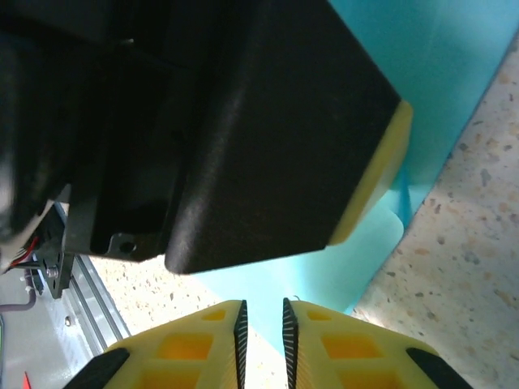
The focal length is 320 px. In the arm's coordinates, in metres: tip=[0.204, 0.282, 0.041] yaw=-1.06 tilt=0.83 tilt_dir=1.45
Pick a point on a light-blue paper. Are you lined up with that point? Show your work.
Light-blue paper: at (439, 49)
Going straight down, the gripper lands at: (326, 288)
Offset right in the picture ≈ 0.039 m
Offset up in the picture ≈ 0.078 m
Picture right, in the arm's axes = (cos(yaw), sin(yaw)) = (cos(-1.06), sin(-1.06)) = (0.489, -0.872)
Picture up, in the arm's axes = (-sin(yaw), cos(yaw)) = (0.872, 0.489)
Move = offset right × picture right + offset up × picture up = 0.039 × (0.489, -0.872) + 0.078 × (0.872, 0.489) = (0.087, 0.004) m
New position = tip + move = (0.204, 0.282) + (0.087, 0.004) = (0.291, 0.286) m
Distance to move = √(0.087² + 0.004²) = 0.087 m
Lined up (within 0.02 m)? 0.087 ≥ 0.02, so no
